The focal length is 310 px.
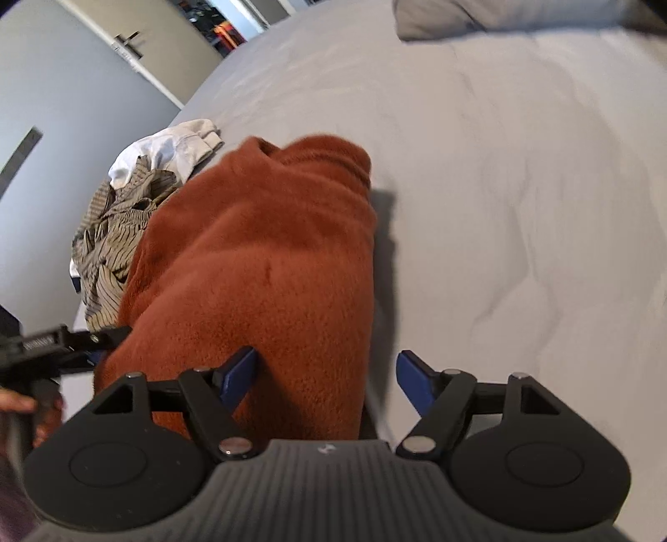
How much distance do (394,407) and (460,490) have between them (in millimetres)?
145

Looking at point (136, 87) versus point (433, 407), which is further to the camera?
point (136, 87)

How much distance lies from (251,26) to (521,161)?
3.48 metres

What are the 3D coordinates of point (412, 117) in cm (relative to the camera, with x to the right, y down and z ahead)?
(8.9, -17.5, 29.4)

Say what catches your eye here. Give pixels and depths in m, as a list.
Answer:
- door [138, 46]: 1.224 m
- white garment [167, 150]: 0.475 m

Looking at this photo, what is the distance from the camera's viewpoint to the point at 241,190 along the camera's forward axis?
8.02 inches

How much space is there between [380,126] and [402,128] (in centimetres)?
2.9

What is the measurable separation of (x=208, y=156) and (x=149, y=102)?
1.52m

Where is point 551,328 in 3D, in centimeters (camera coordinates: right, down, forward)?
(13.3, 2.8, 15.2)

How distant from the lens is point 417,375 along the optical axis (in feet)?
0.34

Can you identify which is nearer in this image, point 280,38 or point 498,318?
point 498,318

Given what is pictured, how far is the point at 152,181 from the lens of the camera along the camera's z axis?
1.488 feet

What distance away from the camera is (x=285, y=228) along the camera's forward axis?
186mm

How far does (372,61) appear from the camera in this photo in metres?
0.41

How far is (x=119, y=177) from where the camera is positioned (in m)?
0.53

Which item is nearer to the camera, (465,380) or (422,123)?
(465,380)

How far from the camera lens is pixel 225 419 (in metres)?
0.07

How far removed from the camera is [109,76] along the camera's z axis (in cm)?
115.0
